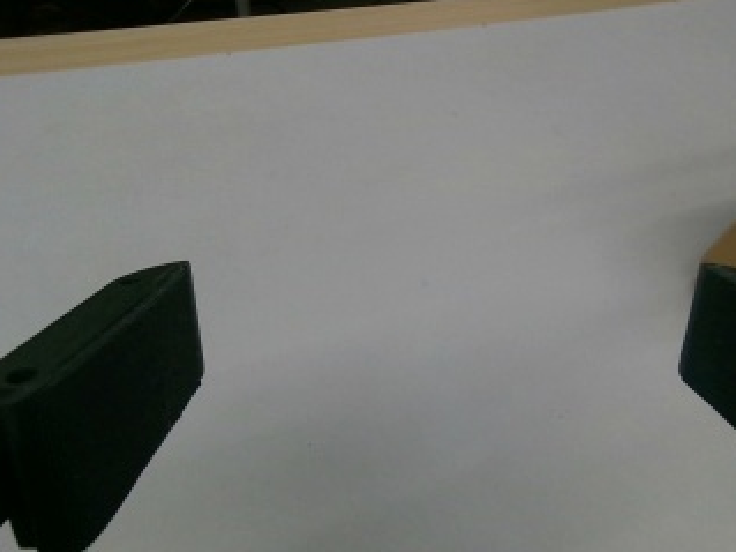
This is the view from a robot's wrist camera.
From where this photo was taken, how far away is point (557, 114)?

Roughly 31.3 cm.

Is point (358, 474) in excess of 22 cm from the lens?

No.

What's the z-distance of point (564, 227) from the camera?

Roughly 24.8 cm.

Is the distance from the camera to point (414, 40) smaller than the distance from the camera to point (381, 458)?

No.

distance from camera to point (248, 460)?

Roughly 17.3 cm.

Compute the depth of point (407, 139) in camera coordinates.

Roughly 29.1 cm.

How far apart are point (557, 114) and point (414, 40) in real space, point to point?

Roughly 12.5 cm.

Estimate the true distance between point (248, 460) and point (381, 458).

Roughly 4.5 cm.

